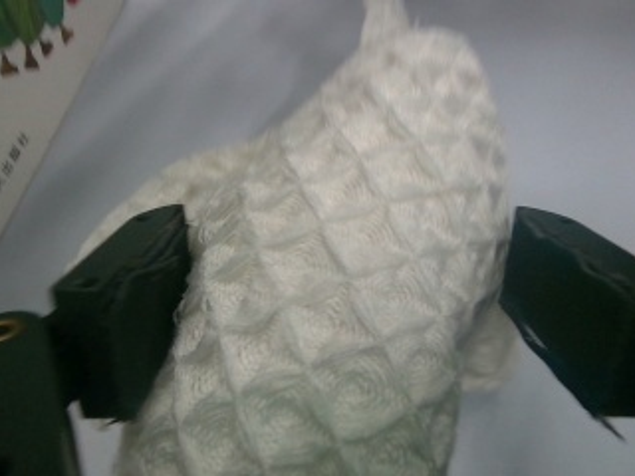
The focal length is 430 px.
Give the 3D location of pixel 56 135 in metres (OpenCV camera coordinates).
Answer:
(-0.090, -0.035, 0.148)

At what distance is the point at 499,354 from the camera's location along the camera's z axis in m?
0.112

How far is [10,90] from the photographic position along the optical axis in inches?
4.93

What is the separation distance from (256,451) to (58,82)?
0.464 feet

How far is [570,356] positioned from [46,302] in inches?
5.24

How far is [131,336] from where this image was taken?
2.65 inches

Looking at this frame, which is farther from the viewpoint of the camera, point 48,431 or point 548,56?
point 548,56

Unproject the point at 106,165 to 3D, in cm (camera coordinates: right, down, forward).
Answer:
(-7.1, -2.4, 14.5)

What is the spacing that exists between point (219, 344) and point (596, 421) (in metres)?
0.119

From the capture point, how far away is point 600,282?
0.229ft

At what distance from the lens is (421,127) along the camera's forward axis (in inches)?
3.31

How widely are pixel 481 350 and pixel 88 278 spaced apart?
0.092m

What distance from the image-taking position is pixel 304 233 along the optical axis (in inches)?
2.91

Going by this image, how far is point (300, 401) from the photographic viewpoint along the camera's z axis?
6.4 centimetres

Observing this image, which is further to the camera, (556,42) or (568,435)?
(556,42)

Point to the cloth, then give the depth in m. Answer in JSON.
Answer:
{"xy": [348, 298], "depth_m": 0.069}

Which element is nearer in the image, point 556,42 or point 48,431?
point 48,431

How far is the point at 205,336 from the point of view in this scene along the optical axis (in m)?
0.071
